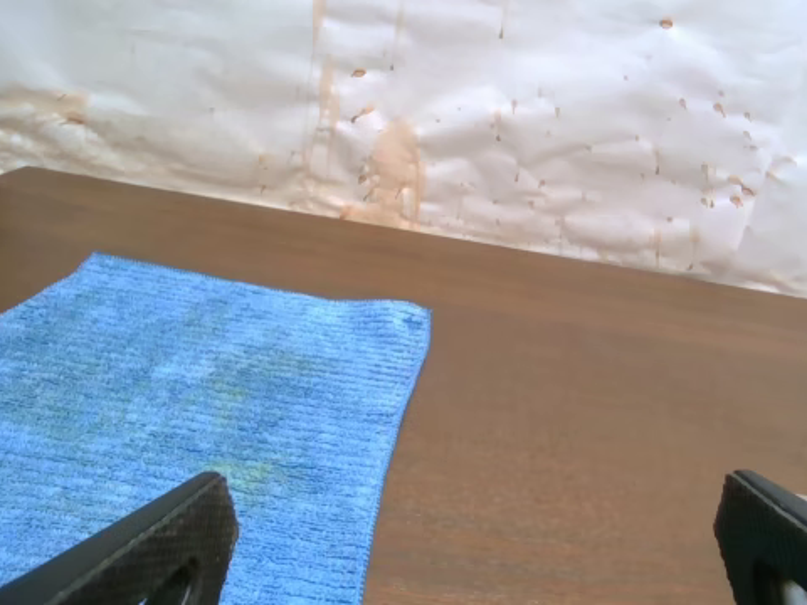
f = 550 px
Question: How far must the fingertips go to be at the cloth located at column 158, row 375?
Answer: 12.9 in

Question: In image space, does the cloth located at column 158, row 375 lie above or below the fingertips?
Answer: above

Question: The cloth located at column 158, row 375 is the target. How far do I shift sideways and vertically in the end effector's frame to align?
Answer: 8.4 in left, 5.0 in down

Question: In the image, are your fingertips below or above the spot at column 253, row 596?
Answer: above

